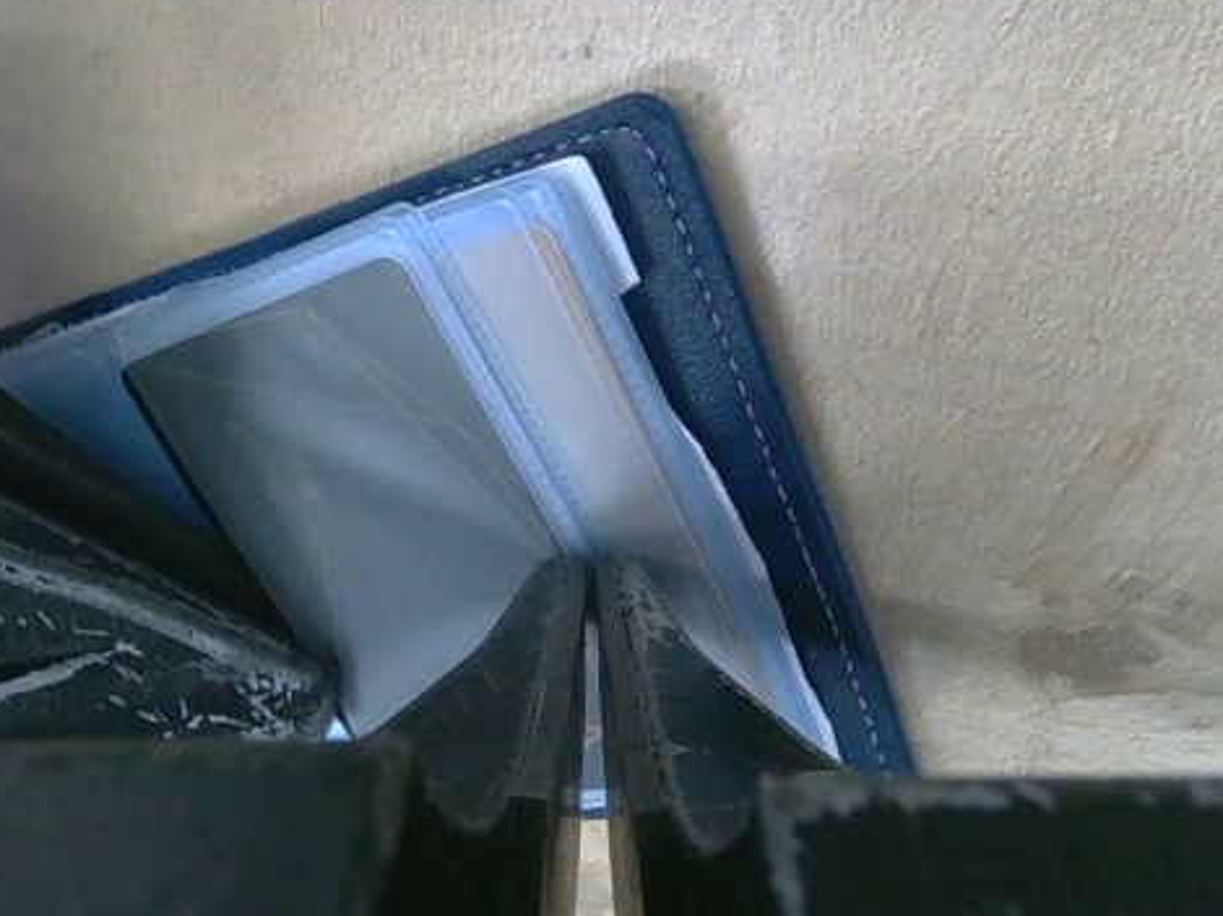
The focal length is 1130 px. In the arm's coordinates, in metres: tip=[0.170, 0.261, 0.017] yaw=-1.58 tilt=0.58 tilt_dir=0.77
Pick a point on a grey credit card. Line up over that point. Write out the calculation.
Grey credit card: pixel (316, 412)
Where the gripper would land: (633, 549)
Offset right in the image: about -0.044 m
Offset up in the image: about 0.017 m
Image right, in the arm's axes = (cos(yaw), sin(yaw)) = (cos(-1.58), sin(-1.58)) = (-0.009, -1.000)
Image up, in the arm's axes = (-sin(yaw), cos(yaw)) = (1.000, -0.009)
Move = offset right * image right + offset up * image up = -0.044 * (-0.009, -1.000) + 0.017 * (1.000, -0.009) = (0.017, 0.044) m
Goal = tip + move = (0.170, 0.261) + (0.017, 0.044) = (0.187, 0.305) m
Length of the move = sqrt(0.017^2 + 0.044^2) = 0.047 m
Already lined up (within 0.02 m)? 0.047 >= 0.02, so no
